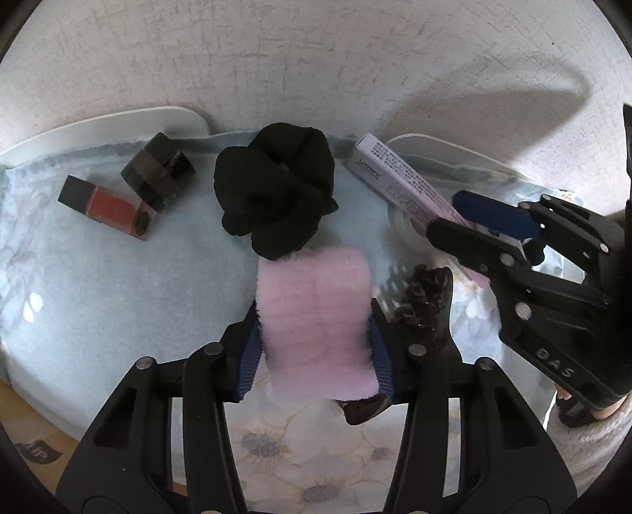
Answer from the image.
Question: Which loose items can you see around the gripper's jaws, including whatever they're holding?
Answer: fuzzy pink item, black scrunchie, two small cosmetic containers, slim printed box, shiny dark brown item

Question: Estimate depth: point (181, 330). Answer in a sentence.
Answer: I'd say 10.2 centimetres.

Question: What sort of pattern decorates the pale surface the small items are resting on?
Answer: flowers

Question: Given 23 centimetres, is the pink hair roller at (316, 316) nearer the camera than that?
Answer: yes

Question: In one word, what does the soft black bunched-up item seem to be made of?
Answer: fabric

